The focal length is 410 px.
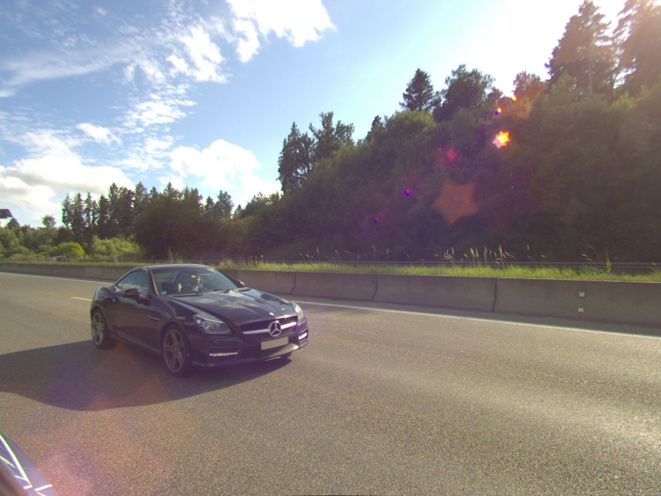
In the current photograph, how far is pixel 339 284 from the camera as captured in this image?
13.0m

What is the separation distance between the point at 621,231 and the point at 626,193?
10.7 ft

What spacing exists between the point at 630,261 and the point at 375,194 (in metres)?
18.7

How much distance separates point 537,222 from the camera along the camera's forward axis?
95.5 ft

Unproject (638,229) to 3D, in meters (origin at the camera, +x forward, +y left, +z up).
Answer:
(25.45, -19.22, 1.14)

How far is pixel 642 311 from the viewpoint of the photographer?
25.6 ft

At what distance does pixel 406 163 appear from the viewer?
3632 cm

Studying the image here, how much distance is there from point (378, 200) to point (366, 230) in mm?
3318

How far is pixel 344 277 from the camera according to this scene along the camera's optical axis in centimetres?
1291

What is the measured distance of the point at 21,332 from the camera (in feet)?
26.9

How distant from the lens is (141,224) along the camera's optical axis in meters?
69.6

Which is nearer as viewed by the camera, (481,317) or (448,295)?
(481,317)

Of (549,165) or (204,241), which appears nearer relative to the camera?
(549,165)

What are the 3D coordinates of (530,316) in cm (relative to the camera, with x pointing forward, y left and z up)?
(887, -434, -144)

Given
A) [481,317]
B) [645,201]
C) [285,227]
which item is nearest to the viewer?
[481,317]

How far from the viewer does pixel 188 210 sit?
231ft

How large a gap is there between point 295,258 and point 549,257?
1009 inches

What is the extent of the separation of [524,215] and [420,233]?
31.0ft

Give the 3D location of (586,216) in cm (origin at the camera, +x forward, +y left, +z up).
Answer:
(2714, -1702, 202)

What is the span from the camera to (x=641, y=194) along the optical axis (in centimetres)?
2494

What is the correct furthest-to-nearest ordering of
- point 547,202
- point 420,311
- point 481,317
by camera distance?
point 547,202 > point 420,311 > point 481,317

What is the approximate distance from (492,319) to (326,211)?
113 ft

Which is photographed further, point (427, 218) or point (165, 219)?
point (165, 219)
